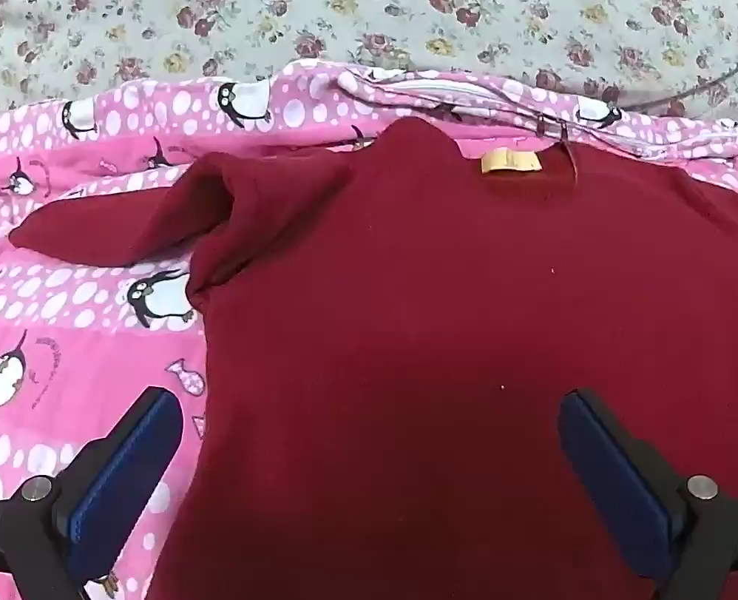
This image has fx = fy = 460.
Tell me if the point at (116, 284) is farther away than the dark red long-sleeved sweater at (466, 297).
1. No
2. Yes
2. Yes
